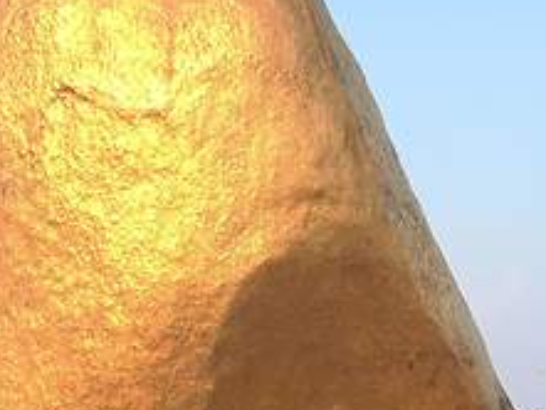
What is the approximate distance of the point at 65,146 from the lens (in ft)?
29.3

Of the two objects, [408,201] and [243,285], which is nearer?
[243,285]

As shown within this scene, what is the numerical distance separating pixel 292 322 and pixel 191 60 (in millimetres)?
2072

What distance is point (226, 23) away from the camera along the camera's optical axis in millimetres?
9053

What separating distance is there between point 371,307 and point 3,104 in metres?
3.17

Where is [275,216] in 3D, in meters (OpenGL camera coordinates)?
(0.02, -0.08, -8.90)

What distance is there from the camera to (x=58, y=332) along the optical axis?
28.9 ft

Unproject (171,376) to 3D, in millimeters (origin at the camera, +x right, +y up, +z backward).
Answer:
(-723, -1230, -8784)

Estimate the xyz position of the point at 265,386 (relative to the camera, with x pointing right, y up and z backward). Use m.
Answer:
(-0.06, -1.37, -9.23)

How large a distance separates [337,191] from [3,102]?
253 centimetres

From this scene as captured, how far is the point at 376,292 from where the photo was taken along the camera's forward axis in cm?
957

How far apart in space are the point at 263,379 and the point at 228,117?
1.98 m

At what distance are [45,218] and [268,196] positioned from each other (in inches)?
63.2

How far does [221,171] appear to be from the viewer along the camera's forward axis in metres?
8.84

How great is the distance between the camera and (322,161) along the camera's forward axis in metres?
9.10

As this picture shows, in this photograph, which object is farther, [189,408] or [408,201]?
[408,201]

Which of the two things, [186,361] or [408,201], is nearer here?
[186,361]

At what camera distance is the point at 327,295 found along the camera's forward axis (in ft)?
30.5

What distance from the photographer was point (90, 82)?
892 centimetres

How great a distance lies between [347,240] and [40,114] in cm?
243

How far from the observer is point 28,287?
29.3ft
